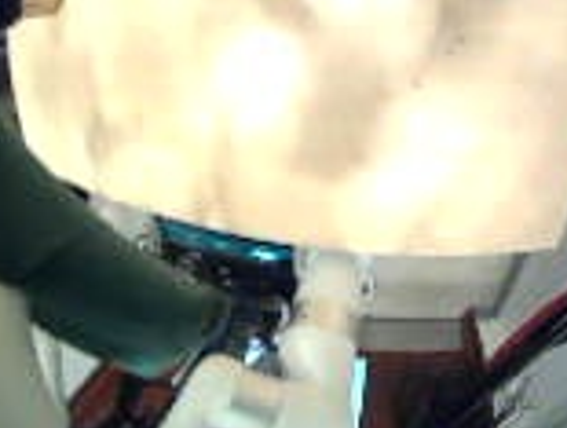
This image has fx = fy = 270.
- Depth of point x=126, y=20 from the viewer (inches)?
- 12.5 inches
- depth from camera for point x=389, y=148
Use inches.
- 12.1 inches
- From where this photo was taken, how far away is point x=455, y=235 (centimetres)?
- 35.7 centimetres
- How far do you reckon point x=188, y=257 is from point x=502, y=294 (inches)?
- 61.3 inches
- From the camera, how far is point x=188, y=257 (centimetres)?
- 66.5 centimetres
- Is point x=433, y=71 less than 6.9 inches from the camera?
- No
